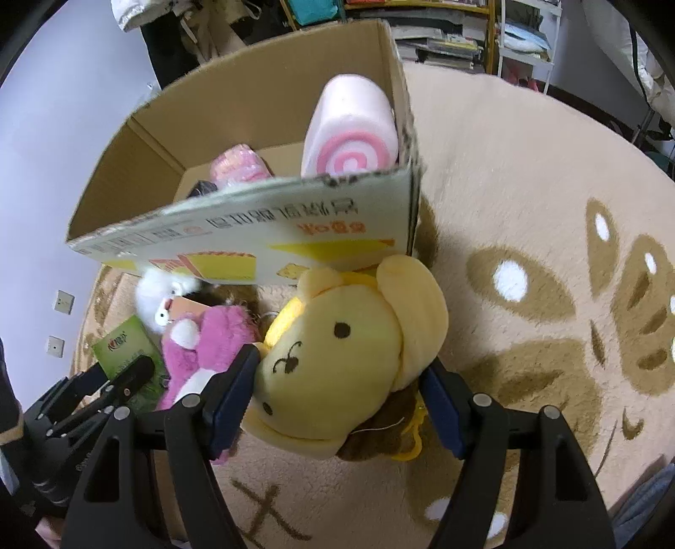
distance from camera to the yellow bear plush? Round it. Looks like 9 cm.
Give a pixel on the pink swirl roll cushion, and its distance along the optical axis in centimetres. (349, 135), 12 cm
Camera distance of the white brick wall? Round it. This image doesn't seem to have a white brick wall in it.
